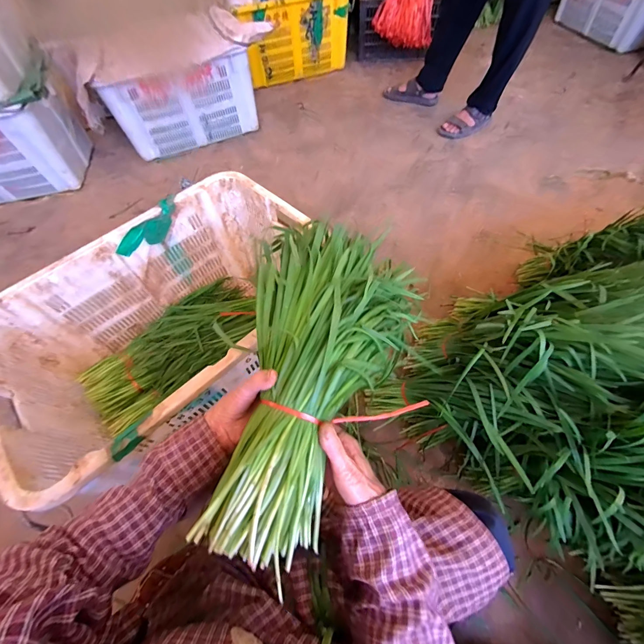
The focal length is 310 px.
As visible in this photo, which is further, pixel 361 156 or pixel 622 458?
pixel 361 156

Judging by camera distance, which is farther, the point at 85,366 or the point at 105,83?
the point at 105,83

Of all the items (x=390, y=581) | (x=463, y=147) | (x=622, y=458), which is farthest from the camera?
(x=463, y=147)

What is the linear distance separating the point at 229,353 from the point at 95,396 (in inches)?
18.84

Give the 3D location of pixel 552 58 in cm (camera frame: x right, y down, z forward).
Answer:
(122.5, -140.2, 166.4)

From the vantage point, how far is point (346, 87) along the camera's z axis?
5.658 ft

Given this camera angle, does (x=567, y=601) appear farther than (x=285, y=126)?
No

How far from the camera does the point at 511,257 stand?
105.4 centimetres

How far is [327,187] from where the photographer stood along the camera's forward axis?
51.20 inches

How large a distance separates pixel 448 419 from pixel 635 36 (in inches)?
91.01

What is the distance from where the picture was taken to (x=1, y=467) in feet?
1.49

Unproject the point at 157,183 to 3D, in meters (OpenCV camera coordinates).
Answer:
(-0.739, -0.623, 1.406)

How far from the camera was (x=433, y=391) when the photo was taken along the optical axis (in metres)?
0.67

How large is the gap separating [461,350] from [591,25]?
229.8cm

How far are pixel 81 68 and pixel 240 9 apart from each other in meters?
0.77

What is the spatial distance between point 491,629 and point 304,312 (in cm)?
72.8

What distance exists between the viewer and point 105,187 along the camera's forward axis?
1398mm

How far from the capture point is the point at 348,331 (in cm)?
35.1

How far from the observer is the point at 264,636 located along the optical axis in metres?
0.32

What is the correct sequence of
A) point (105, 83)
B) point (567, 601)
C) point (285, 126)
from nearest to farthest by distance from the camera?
point (567, 601)
point (105, 83)
point (285, 126)

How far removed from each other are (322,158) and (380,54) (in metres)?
0.94

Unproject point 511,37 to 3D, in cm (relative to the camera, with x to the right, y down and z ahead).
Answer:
(67.5, -101.4, 111.5)

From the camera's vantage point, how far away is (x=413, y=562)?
12.04 inches
